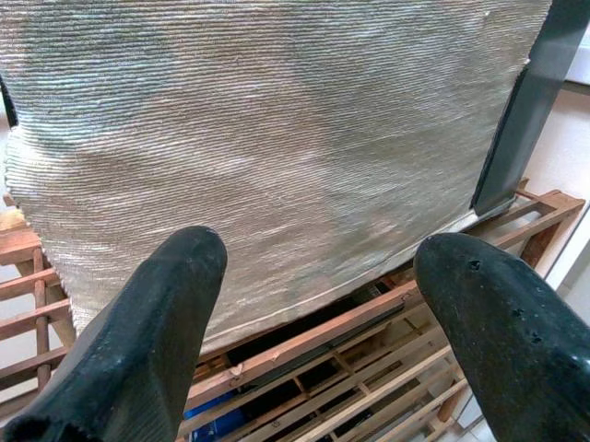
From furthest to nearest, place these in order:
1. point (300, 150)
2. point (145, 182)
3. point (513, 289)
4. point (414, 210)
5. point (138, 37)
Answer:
point (414, 210) → point (300, 150) → point (145, 182) → point (138, 37) → point (513, 289)

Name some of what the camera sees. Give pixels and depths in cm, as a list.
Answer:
- cloth [277, 138]: 18.6 cm

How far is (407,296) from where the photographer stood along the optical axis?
331 mm

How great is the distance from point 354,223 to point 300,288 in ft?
0.187

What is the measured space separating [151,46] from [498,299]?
14.3cm

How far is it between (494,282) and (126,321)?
0.067 metres

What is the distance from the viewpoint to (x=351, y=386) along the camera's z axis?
0.452 meters

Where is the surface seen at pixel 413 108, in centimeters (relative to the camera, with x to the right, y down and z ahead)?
(7.4, -6.5, 22.7)

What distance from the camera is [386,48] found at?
0.636 feet

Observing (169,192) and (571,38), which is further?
(571,38)

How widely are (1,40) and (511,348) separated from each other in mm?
175

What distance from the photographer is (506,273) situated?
0.070 metres

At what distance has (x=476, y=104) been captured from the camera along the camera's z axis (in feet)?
0.880

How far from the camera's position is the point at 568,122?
45.2cm

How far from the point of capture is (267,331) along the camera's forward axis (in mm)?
254

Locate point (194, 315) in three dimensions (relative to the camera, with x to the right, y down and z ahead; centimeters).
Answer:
(-2.1, 2.2, 7.8)

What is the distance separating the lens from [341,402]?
45.7cm

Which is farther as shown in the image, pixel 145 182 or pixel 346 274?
pixel 346 274
